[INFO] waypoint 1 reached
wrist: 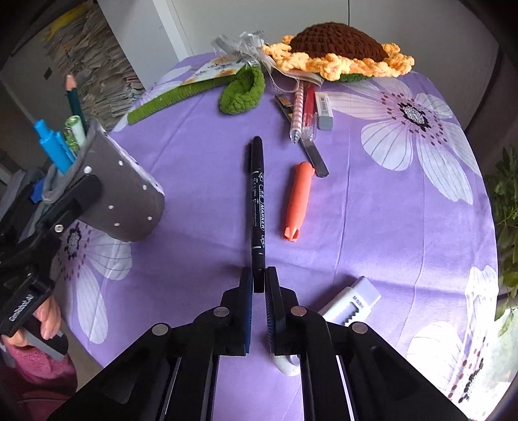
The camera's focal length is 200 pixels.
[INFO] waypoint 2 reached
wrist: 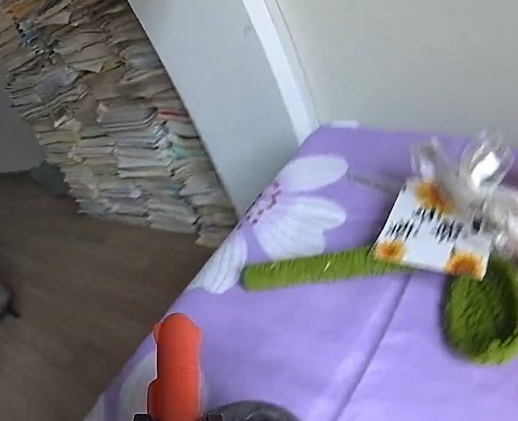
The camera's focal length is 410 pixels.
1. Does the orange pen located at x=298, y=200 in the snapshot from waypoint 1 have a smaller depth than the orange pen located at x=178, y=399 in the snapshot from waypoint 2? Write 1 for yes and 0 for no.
0
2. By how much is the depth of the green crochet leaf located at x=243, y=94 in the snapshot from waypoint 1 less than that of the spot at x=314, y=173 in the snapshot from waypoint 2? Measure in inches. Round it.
11 inches
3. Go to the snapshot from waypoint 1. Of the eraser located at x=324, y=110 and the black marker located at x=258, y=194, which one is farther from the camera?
the eraser
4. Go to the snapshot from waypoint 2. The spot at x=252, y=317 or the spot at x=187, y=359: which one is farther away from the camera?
the spot at x=252, y=317
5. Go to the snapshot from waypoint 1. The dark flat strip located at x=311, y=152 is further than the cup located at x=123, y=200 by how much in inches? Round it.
approximately 2 inches
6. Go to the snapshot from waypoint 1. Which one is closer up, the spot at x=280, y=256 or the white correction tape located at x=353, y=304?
the white correction tape located at x=353, y=304
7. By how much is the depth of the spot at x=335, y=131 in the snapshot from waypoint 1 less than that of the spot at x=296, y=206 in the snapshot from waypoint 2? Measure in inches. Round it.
10 inches
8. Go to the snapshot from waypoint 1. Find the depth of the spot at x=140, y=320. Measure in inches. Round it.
approximately 5 inches
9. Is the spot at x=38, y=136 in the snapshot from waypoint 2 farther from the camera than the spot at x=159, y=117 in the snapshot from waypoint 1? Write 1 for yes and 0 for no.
1
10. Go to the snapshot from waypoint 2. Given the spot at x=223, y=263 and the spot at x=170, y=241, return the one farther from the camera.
the spot at x=170, y=241
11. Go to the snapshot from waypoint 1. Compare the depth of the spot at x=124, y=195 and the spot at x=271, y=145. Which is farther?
the spot at x=271, y=145
